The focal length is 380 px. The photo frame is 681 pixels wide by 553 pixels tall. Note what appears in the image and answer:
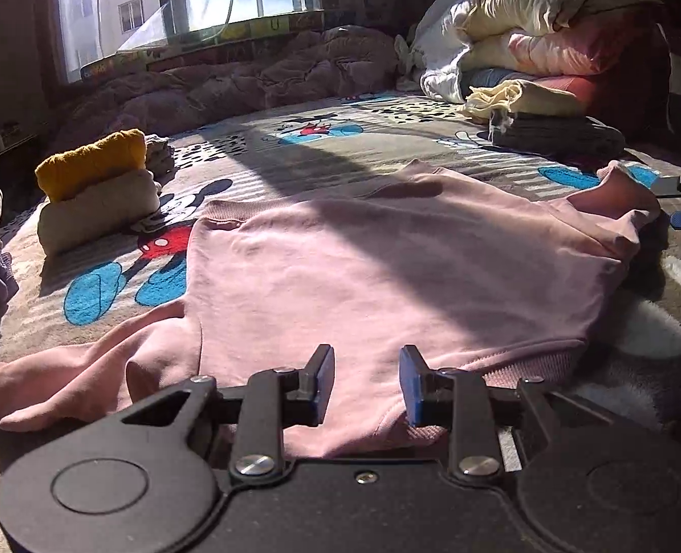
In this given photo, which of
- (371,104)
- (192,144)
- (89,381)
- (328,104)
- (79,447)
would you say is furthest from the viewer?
(328,104)

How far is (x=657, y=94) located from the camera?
52.9 cm

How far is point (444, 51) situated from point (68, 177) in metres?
1.093

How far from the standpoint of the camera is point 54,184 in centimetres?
43.4

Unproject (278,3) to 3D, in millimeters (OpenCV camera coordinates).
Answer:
(-332, -1335, 1500)

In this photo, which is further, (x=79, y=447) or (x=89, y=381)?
(x=89, y=381)

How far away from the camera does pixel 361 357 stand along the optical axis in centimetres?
22.5

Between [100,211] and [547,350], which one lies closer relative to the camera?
[547,350]

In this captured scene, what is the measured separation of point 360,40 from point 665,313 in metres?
1.580

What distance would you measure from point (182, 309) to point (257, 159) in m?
0.445

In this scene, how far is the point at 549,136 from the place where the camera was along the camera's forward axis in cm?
54.5

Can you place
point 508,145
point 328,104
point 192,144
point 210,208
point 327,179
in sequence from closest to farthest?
point 210,208, point 327,179, point 508,145, point 192,144, point 328,104

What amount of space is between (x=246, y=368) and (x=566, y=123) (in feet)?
2.084

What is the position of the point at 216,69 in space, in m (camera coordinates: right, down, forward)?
(-0.564, -0.906, 1.437)

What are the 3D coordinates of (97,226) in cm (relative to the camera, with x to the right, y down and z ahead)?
(-35.1, -6.8, 46.2)

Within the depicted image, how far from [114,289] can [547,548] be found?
0.388 metres

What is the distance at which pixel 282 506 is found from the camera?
0.052m

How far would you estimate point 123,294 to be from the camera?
1.052ft

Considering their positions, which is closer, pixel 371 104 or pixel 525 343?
pixel 525 343

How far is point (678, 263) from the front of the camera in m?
0.250

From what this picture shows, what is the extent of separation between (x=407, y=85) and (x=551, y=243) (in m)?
1.241

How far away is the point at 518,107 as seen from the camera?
0.539 meters

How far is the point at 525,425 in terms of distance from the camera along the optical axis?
78 mm
